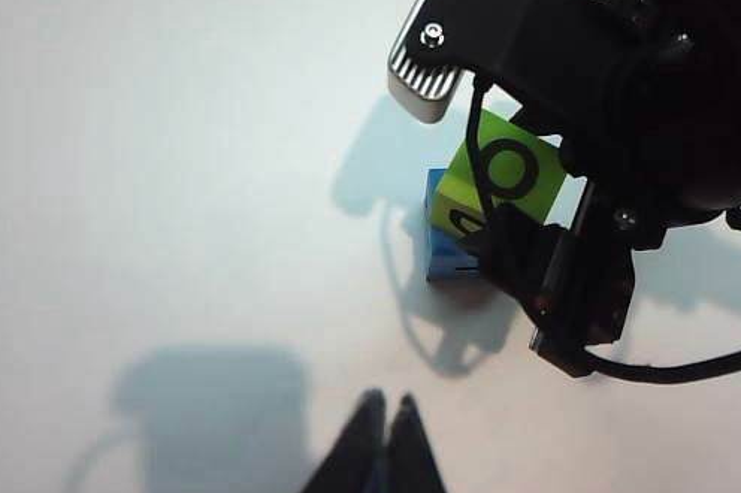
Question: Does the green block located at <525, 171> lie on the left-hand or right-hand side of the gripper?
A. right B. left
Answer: A.

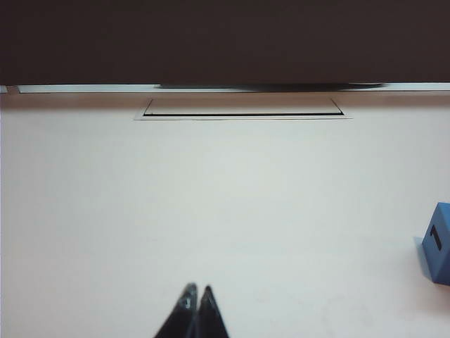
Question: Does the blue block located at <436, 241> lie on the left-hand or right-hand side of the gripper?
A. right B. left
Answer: A.

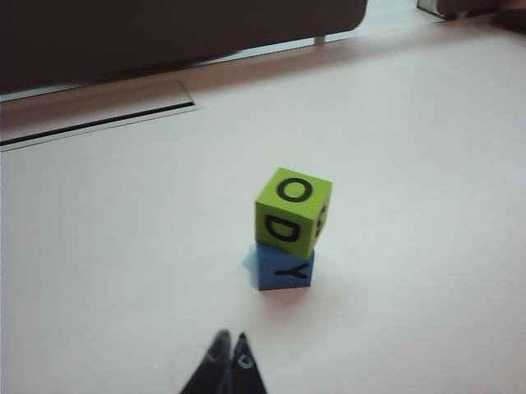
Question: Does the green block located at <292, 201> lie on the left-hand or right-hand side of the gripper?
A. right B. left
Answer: A.

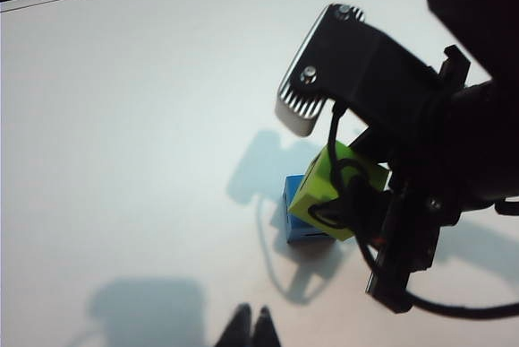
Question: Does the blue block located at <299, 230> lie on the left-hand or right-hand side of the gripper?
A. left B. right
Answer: B.

